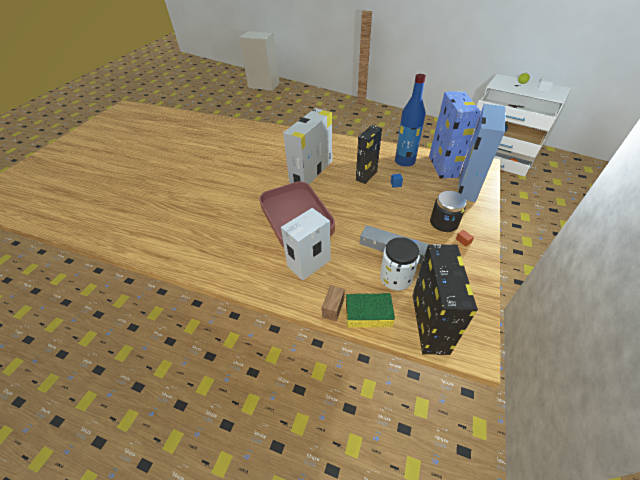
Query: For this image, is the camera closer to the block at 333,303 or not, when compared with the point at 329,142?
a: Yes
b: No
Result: a
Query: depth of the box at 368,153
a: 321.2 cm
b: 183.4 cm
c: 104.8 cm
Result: c
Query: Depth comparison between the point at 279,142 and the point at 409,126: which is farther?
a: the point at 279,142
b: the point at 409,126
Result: a
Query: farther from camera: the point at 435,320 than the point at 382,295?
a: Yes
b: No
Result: b
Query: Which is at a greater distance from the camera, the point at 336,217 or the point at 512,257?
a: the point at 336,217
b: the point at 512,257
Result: b
